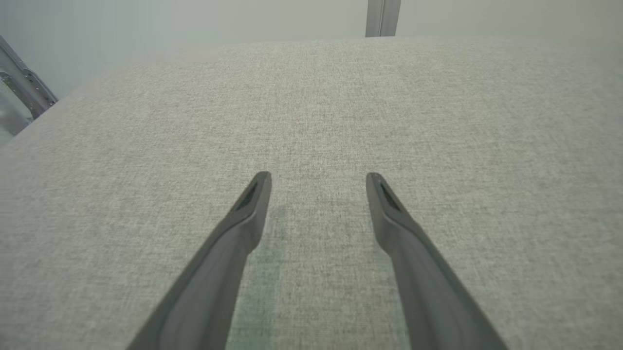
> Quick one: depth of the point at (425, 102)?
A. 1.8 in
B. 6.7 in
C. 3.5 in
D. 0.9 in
B
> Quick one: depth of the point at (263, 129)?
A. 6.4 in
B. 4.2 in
A
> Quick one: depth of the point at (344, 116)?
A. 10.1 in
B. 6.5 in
B
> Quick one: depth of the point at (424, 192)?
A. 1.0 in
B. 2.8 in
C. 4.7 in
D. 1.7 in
C
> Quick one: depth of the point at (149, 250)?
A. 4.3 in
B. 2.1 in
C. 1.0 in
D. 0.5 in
A
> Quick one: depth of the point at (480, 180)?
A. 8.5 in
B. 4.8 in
B
